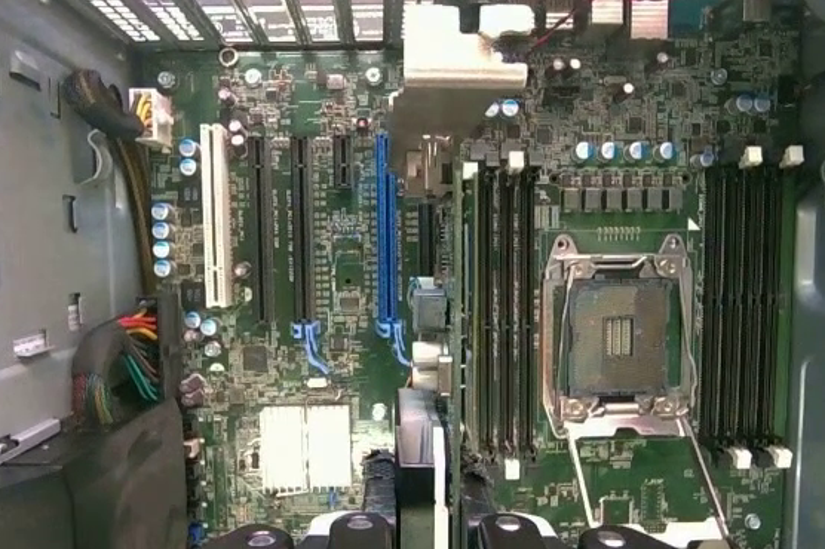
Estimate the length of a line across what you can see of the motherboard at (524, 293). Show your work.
True size ~ 30.2 cm
Edge pixels: (181, 293), (787, 293)
Size in pixels = 787 - 181 = 606 px
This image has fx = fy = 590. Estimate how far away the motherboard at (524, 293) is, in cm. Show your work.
Depth = focal length * true size / size in pixels = 590 * 30.2 / 606 = 29.4 cm
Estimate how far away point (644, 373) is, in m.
0.294
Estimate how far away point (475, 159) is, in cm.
28.4
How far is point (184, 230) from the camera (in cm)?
28.5
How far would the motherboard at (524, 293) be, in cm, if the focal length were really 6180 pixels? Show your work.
Depth = focal length * true size / size in pixels = 6180 * 30.2 / 606 = 308.0 cm
